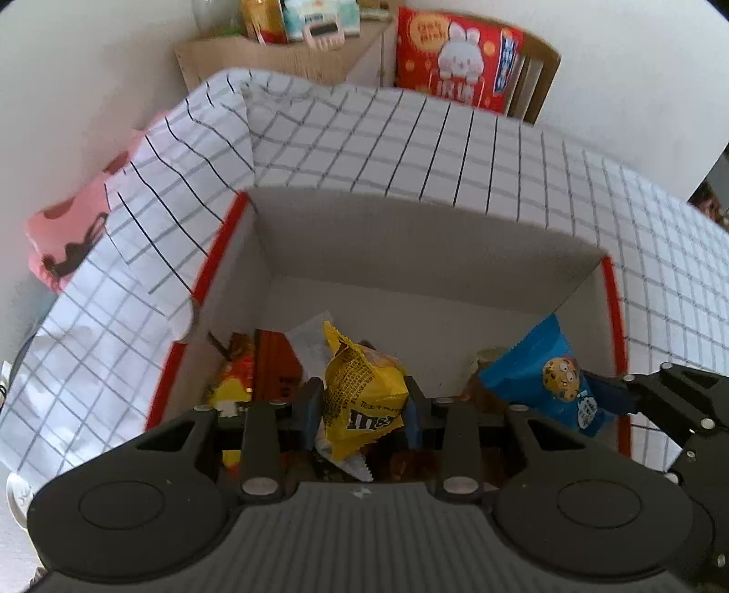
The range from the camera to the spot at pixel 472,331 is 28.8cm.
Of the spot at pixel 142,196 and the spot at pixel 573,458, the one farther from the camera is the spot at pixel 142,196.
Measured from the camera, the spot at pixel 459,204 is 35.9cm away.
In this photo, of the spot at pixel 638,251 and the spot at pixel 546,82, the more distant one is the spot at pixel 546,82.
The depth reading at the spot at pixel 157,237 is 32.6cm.
